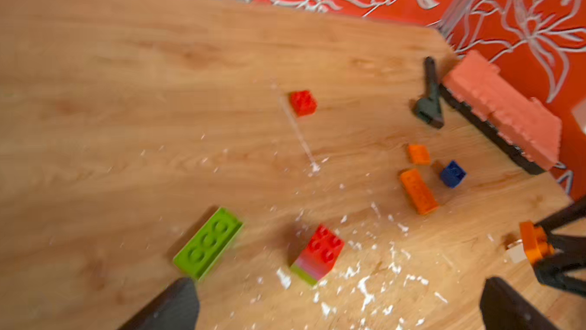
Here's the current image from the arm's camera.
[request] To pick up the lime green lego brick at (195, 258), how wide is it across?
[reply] Probably around 0.031 m.
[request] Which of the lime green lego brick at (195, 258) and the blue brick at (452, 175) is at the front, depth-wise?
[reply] Going with the lime green lego brick.
